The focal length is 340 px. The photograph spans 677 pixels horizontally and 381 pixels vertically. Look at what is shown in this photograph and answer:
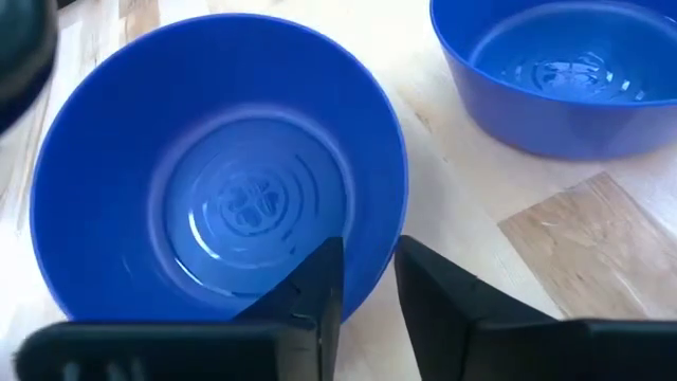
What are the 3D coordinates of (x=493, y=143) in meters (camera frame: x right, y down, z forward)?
(0.070, -0.023, 0.157)

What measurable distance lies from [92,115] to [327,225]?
0.095 metres

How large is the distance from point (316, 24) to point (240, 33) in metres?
0.127

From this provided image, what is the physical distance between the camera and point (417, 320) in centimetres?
8.5

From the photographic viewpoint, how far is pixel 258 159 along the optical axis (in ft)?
0.495

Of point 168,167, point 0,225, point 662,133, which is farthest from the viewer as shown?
point 0,225

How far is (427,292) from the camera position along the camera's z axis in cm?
7.8

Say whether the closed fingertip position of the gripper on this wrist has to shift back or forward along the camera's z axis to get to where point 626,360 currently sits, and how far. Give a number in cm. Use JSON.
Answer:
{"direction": "back", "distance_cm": 7.3}

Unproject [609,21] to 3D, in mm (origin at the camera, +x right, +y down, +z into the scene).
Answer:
(128, -82, 162)

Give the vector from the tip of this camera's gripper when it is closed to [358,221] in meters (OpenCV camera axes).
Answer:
(-0.003, -0.008, 0.028)

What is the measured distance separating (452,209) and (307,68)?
0.273ft

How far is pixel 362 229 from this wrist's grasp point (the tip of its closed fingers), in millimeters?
24

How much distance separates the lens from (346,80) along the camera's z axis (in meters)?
0.123

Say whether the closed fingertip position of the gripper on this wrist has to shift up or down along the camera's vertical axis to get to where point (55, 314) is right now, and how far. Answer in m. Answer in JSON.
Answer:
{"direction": "down", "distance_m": 0.044}

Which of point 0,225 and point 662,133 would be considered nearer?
point 662,133

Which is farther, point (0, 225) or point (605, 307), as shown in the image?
point (0, 225)

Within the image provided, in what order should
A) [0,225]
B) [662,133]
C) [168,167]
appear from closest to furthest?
[662,133] → [168,167] → [0,225]

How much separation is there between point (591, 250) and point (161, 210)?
171 mm

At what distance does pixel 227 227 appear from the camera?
0.146 metres

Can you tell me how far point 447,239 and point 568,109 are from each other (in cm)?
6.3

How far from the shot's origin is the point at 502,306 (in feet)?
0.207

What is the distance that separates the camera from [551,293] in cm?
12.1

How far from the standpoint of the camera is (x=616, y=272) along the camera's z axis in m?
0.119

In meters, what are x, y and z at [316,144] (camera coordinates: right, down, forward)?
(-0.011, -0.022, 0.150)

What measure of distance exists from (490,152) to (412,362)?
9.5cm

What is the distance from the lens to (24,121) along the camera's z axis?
0.932 ft

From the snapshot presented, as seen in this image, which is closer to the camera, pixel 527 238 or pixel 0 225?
pixel 527 238
